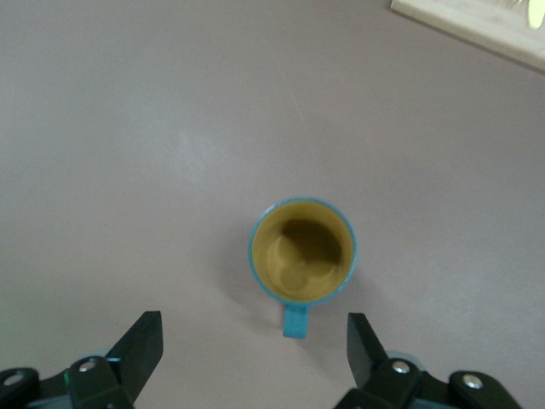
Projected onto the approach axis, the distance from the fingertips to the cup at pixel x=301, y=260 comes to 17 cm.
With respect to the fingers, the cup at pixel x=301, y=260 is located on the right.
